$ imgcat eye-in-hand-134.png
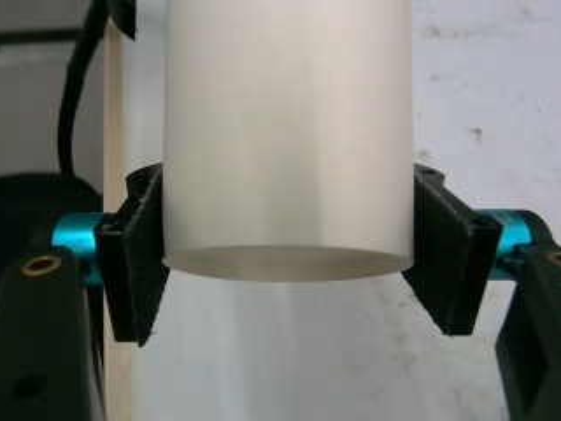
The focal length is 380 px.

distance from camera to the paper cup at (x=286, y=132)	7.2 centimetres
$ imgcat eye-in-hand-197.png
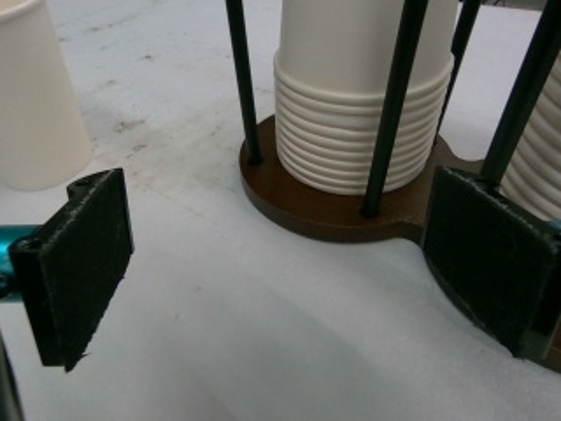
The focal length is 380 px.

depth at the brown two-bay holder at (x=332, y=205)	17.2 centimetres
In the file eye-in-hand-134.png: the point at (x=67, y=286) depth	6.2 centimetres
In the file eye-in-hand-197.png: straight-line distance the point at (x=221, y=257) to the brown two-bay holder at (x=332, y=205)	5.4 centimetres
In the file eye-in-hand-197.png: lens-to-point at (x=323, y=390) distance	12.6 centimetres
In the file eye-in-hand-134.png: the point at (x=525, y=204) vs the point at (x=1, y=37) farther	the point at (x=1, y=37)
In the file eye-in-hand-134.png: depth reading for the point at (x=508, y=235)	8.1 centimetres
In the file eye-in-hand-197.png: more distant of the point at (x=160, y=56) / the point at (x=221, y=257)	the point at (x=160, y=56)
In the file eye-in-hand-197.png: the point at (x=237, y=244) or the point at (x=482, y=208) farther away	the point at (x=237, y=244)
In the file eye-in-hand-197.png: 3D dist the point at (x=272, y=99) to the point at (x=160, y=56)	13.3 centimetres
